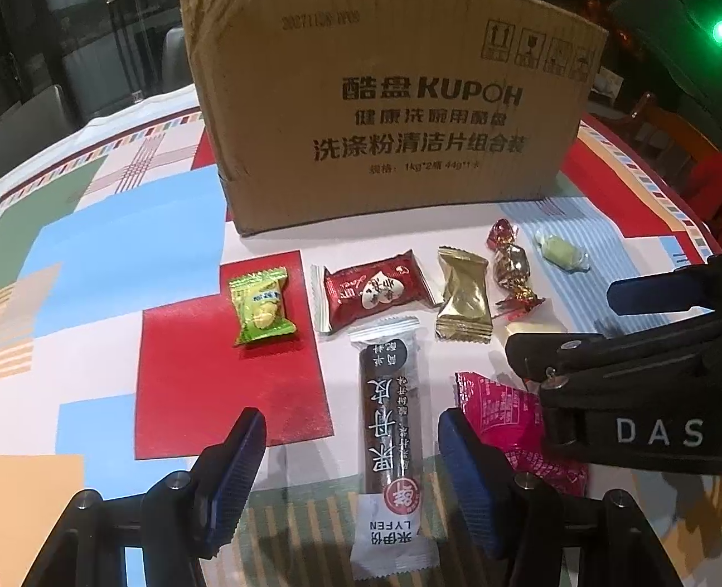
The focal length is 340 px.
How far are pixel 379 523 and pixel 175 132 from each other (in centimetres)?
41.2

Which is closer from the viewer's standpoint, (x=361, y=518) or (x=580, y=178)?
(x=361, y=518)

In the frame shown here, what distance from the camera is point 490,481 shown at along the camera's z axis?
72mm

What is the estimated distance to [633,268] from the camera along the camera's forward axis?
0.200 m

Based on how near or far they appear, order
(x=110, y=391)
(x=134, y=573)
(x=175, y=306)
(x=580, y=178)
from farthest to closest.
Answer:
(x=580, y=178) > (x=175, y=306) > (x=110, y=391) > (x=134, y=573)

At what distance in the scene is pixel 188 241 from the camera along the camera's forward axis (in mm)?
202

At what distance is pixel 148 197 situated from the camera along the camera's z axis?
23.9 cm

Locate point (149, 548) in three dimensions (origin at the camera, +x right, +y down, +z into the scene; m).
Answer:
(-0.042, 0.050, 0.044)

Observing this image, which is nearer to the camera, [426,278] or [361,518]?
[361,518]

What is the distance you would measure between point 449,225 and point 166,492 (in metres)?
0.201

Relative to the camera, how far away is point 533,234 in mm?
209

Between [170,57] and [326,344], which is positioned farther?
[170,57]

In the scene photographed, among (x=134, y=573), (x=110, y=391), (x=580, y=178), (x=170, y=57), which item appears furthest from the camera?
(x=170, y=57)

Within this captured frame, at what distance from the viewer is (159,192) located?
242mm

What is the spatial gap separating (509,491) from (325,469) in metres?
0.079

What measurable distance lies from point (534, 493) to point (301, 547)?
0.091m

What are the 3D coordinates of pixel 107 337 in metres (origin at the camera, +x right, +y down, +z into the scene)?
(-0.145, 0.022, 0.157)

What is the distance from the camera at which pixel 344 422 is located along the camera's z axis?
0.136 m

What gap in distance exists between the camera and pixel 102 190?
0.845 ft

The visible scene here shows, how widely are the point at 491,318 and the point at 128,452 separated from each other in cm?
19.0

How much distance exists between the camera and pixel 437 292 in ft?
0.566

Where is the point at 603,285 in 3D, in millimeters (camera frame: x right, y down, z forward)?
(161, -9, 187)

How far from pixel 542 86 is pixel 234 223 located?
0.200 m
